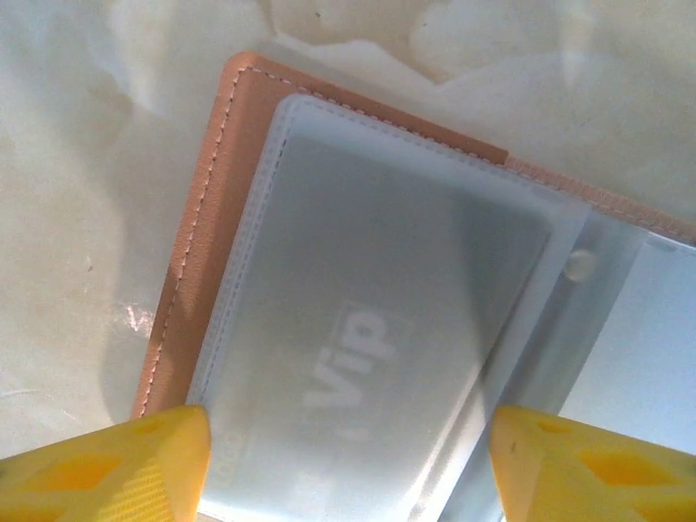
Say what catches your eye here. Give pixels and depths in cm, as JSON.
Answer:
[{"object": "card holder", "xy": [201, 228], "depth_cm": 9.3}]

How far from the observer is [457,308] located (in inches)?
3.44

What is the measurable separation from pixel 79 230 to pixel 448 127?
0.085 m

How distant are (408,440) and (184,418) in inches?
1.87

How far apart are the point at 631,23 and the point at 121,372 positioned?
13.5 centimetres

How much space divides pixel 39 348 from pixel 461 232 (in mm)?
103

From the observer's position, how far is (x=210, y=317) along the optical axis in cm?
9.4

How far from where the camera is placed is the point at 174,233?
0.096m

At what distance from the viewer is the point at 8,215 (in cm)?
9.6

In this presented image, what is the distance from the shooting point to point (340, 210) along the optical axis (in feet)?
0.279

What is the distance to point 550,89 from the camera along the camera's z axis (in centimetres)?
8.6

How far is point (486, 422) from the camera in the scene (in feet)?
0.305

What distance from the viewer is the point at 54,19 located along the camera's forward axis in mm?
87

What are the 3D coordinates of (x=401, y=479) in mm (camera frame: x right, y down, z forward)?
(12, 49, 97)

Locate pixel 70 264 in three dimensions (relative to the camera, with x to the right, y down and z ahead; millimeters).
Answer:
(-64, 0, 98)
